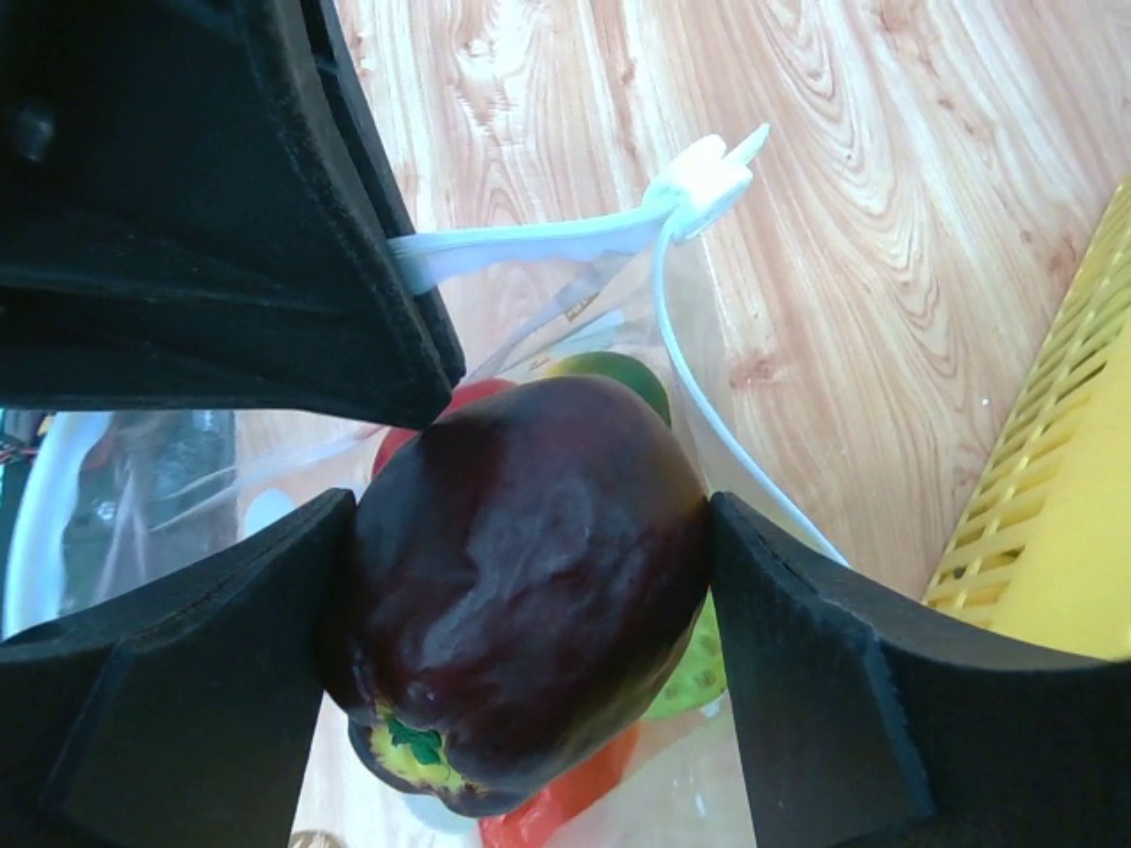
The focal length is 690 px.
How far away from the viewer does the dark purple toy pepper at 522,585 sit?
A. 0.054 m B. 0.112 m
B. 0.112 m

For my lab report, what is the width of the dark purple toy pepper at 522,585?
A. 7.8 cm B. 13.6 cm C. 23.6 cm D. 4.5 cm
A. 7.8 cm

